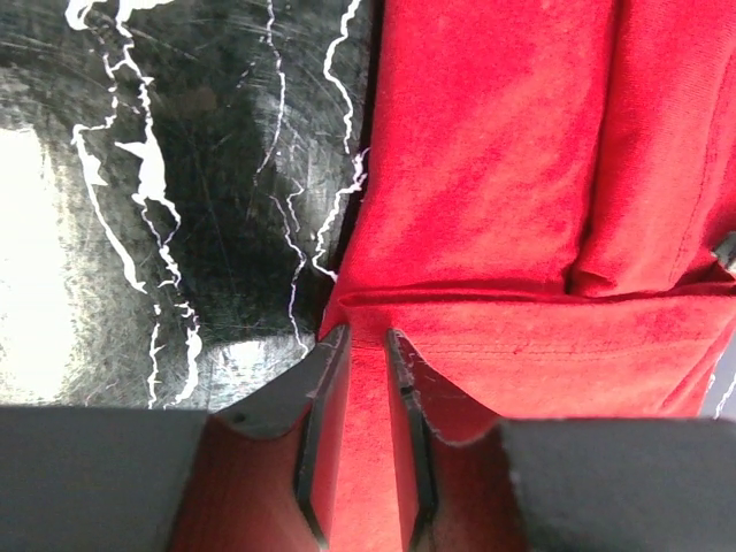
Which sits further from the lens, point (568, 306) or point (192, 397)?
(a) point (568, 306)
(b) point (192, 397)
(a) point (568, 306)
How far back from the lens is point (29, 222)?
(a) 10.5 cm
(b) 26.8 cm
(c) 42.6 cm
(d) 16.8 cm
(a) 10.5 cm
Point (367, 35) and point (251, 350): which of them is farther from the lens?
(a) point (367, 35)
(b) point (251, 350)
(b) point (251, 350)
